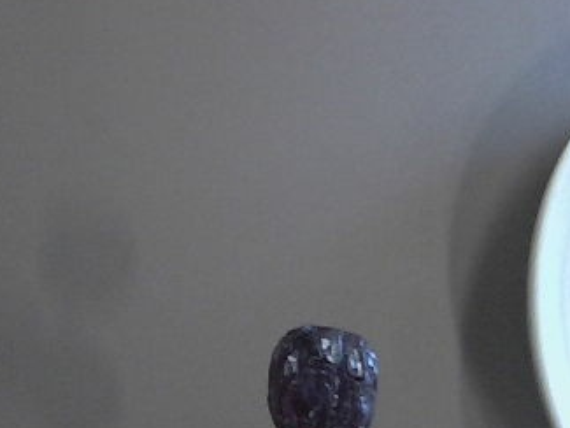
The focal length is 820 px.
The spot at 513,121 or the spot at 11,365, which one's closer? the spot at 11,365
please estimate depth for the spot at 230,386 approximately 26.3 cm
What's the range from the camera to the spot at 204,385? approximately 26.1 cm
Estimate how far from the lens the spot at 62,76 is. approximately 25.9 cm
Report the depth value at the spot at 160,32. approximately 26.8 cm
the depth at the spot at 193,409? approximately 25.9 cm
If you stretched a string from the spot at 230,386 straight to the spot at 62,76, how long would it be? approximately 11.2 cm
